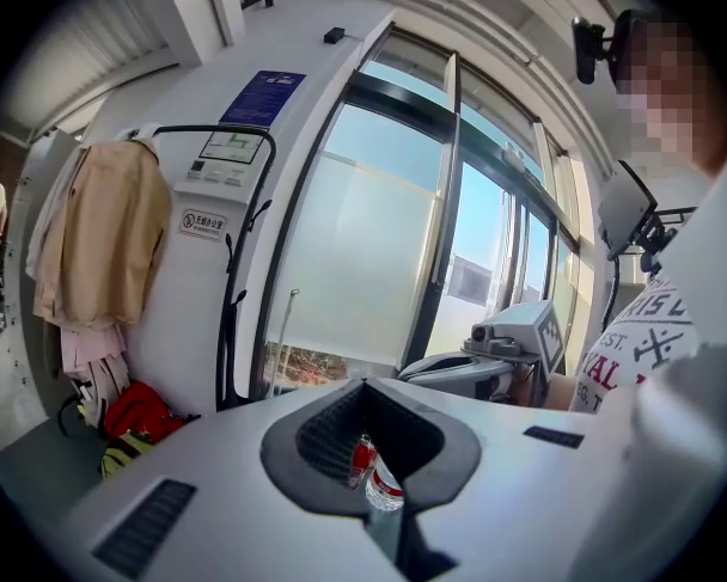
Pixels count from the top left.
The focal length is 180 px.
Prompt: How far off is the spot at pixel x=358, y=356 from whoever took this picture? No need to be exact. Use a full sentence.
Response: The camera is separated from the spot at pixel x=358, y=356 by 117 cm.

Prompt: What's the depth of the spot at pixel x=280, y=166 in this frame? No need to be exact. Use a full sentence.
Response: The estimated depth of the spot at pixel x=280, y=166 from the camera is 66 cm.

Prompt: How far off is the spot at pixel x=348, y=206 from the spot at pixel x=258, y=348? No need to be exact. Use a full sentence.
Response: The direct distance between the spot at pixel x=258, y=348 and the spot at pixel x=348, y=206 works out to 102 cm.

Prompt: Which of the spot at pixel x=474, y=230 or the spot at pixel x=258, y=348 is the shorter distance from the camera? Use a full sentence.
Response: Between the spot at pixel x=474, y=230 and the spot at pixel x=258, y=348, the lens is nearest to the spot at pixel x=258, y=348.

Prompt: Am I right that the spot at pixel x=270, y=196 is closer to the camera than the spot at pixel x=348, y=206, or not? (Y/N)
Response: Y

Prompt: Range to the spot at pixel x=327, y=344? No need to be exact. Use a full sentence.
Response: Relative to the camera, the spot at pixel x=327, y=344 sits at a depth of 113 cm.

